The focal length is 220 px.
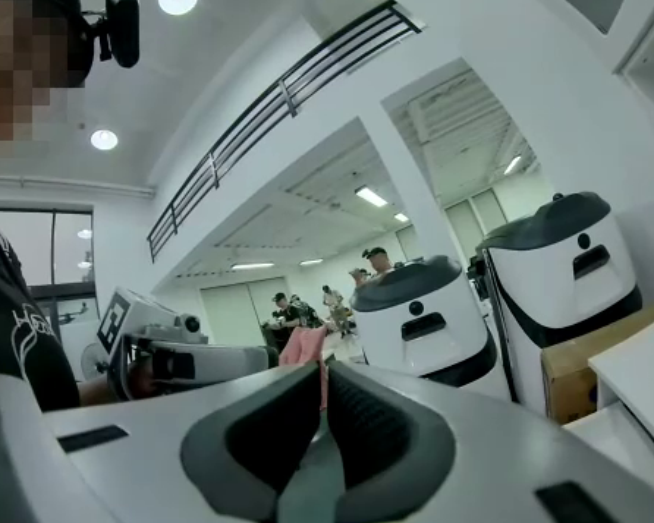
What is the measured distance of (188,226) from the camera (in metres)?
3.055

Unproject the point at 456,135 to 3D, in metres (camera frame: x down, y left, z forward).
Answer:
(-1.897, -1.989, 2.809)

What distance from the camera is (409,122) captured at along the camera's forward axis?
222.5cm

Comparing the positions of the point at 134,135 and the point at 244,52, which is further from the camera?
the point at 134,135

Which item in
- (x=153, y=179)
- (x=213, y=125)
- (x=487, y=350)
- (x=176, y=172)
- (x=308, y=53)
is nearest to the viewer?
(x=487, y=350)

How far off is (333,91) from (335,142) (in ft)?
1.639

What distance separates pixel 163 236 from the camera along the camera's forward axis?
3770 millimetres

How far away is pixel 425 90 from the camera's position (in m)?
1.536

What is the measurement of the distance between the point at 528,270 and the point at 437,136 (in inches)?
114.89

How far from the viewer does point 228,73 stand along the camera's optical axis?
2744 mm

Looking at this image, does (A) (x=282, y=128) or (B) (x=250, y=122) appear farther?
(B) (x=250, y=122)

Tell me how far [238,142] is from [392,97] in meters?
2.045

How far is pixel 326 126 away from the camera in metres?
1.820

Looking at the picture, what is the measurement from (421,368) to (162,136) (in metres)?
5.268

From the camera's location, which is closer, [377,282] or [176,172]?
[377,282]

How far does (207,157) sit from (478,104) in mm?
3911

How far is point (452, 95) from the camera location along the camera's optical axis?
1.965m

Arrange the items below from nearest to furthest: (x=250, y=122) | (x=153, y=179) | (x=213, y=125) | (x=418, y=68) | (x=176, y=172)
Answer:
1. (x=418, y=68)
2. (x=250, y=122)
3. (x=213, y=125)
4. (x=176, y=172)
5. (x=153, y=179)

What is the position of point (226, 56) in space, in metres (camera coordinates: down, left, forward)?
(-3.189, 1.558, 2.472)

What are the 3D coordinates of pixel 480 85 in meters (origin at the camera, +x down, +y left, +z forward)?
(-2.013, -1.797, 1.837)

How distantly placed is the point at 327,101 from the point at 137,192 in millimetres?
4846

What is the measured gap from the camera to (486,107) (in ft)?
7.377

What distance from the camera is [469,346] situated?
733 millimetres
